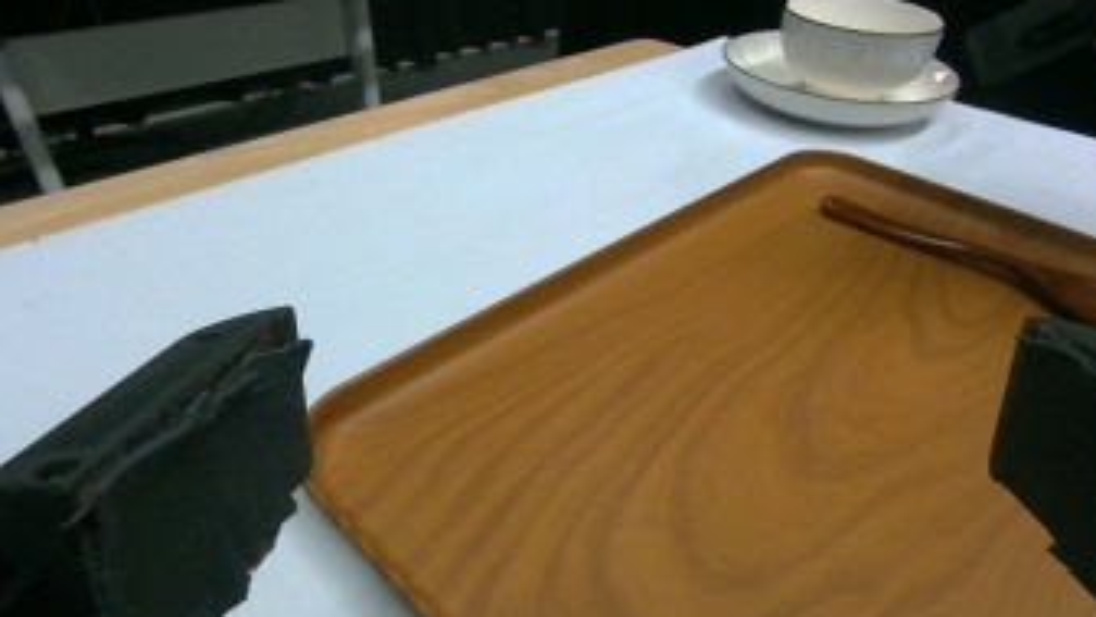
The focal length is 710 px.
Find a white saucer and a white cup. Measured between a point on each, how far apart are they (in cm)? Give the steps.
White saucer: pixel (768, 83), depth ≈ 50.9 cm
White cup: pixel (859, 40), depth ≈ 48.5 cm
Offset across the image ≈ 6.1 cm
Depth offset = 50.9 - 48.5 = 2.4 cm
Straight-line distance = √(offset across the image² + depth offset²) = √(6.1² + 2.4²) = 6.6 cm
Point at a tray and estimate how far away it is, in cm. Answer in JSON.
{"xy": [654, 478], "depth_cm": 24.1}
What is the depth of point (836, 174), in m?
0.447
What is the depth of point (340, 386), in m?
0.257
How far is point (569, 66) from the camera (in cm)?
67.7
